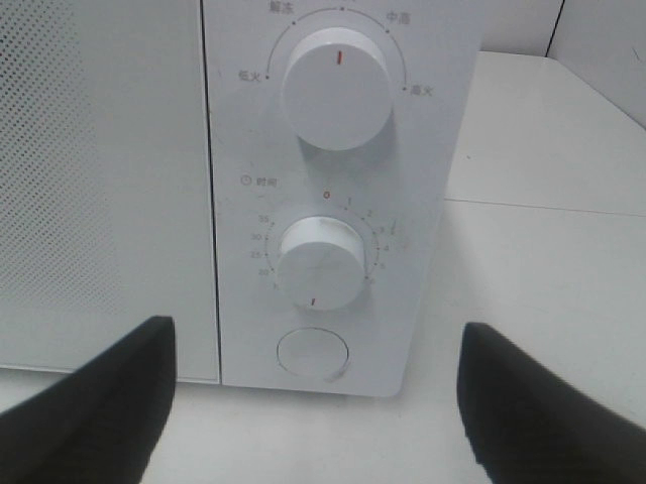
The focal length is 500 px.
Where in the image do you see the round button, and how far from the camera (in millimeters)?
(311, 353), 249 millimeters

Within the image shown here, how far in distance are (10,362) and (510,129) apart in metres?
0.58

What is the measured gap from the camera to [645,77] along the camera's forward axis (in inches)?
27.27

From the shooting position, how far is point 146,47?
174 mm

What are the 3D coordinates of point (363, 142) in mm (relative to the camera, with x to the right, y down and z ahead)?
(14, -28, 172)

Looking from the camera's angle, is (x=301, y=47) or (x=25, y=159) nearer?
(x=301, y=47)

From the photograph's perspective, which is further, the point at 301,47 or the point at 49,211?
the point at 49,211

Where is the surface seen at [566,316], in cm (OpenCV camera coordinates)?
(16.9, 6.4, 35.3)

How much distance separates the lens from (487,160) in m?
0.56

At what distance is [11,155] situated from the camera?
19.8 cm

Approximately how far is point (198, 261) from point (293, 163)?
2.56 inches

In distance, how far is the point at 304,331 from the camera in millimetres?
241

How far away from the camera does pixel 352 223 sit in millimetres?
209

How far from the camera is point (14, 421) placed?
0.233 feet

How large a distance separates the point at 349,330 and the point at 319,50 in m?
0.13

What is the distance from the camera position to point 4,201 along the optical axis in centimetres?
20.9

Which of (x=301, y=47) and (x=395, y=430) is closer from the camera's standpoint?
(x=301, y=47)

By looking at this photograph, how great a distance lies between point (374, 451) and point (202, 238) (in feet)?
0.46
